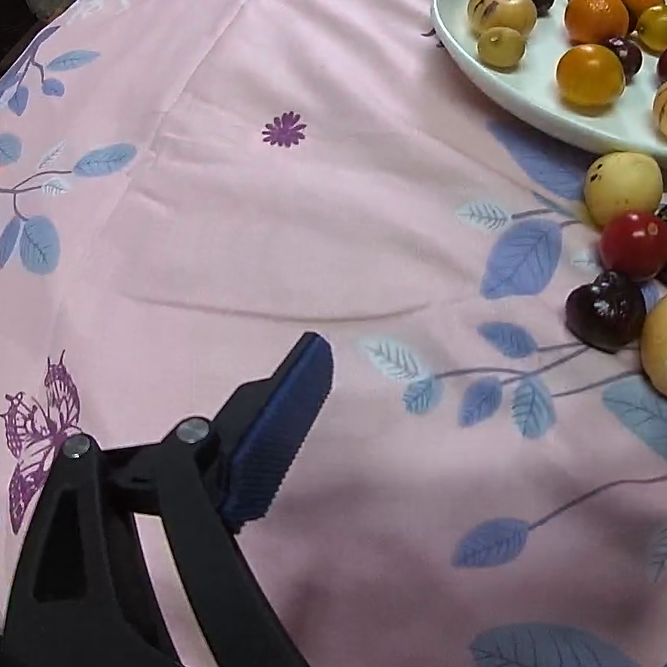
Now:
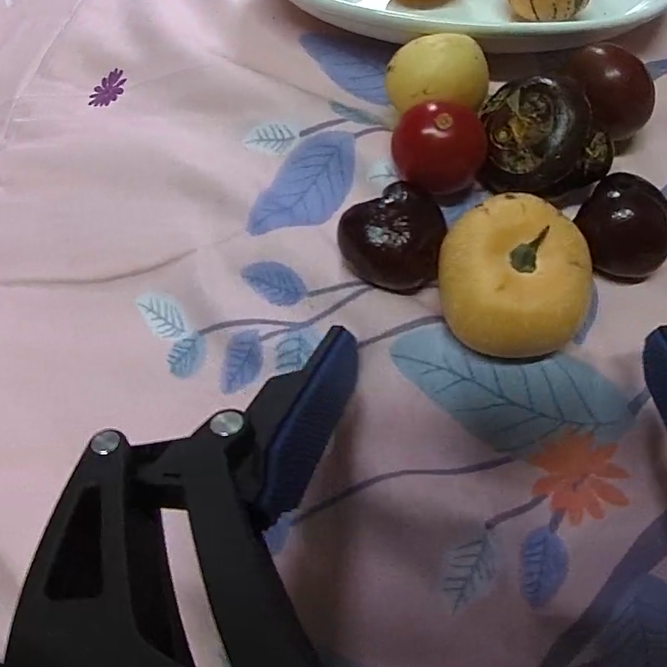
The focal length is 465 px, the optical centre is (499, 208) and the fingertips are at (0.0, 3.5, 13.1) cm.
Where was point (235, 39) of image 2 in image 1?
[422, 112]
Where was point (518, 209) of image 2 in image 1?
out of view
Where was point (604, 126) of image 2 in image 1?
out of view
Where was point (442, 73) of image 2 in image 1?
[638, 188]
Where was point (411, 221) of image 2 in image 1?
[628, 300]
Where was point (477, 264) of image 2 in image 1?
out of view
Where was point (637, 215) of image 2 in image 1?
out of view
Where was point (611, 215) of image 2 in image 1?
out of view
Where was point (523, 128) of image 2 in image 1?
out of view
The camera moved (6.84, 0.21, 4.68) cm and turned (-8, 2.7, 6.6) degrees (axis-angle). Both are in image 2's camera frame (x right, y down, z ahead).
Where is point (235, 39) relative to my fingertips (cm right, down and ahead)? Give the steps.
Match in image 1: (422, 112)
Lens distortion: too large to triangulate
Depth by eye ≈ 19.1 cm
Right of the camera ≈ -13.0 cm
Down from the camera ≈ -8.3 cm
From the fingertips = (right, down, depth) - fingertips = (-13.0, -8.3, 19.1) - (0.0, 3.5, 13.1) = (-13.0, -11.8, 6.0) cm
Between the fingers? no
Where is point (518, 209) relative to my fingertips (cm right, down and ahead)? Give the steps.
Match in image 1: out of view, so can't triangulate
Depth by eye ≈ 12.6 cm
Right of the camera = (x - centre x) × depth / focal length = (518 - 499) × 12.6 / 465 = 0.5 cm
Down from the camera = (y - centre y) × depth / focal length = (209 - 208) × 12.6 / 465 = 0.0 cm
From the fingertips = (right, down, depth) - fingertips = (0.5, 0.0, 12.6) - (0.0, 3.5, 13.1) = (0.5, -3.5, -0.5) cm
Between the fingers? no
